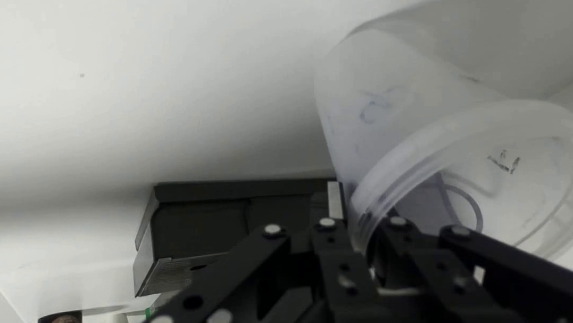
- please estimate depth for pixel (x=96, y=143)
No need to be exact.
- Roughly 28 cm.
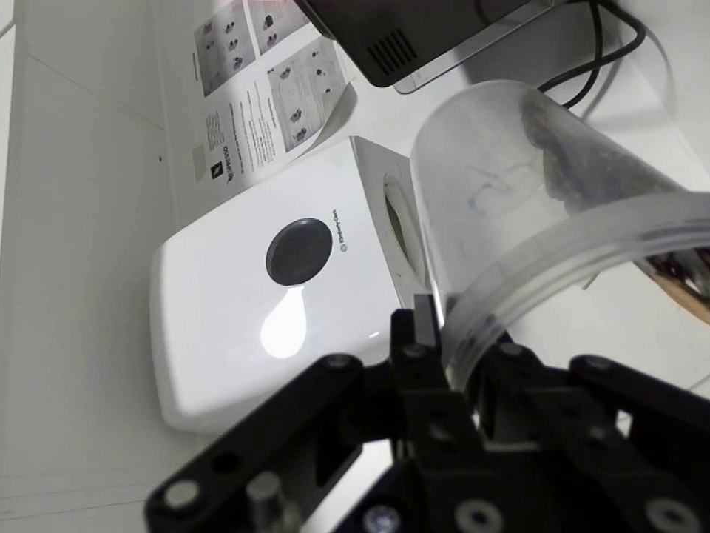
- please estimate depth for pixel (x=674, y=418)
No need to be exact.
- Roughly 10 cm.
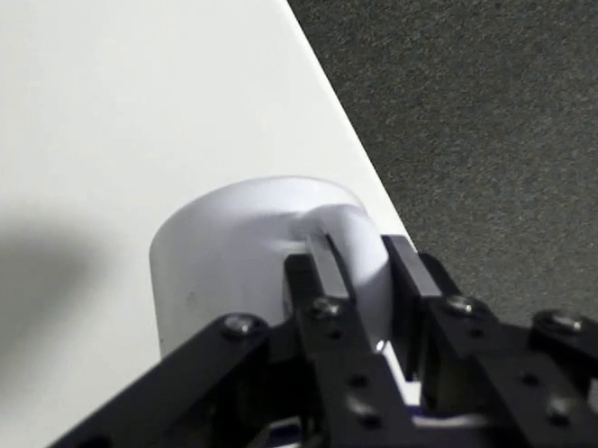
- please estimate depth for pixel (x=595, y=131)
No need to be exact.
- Roughly 201 cm.
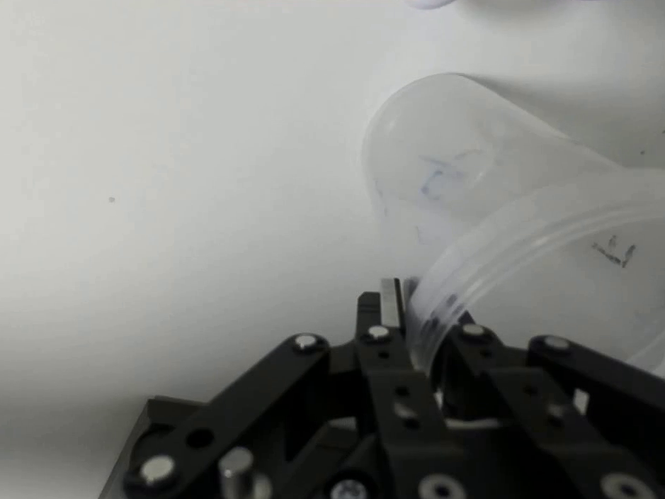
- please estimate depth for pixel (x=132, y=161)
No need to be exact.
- Roughly 23 cm.
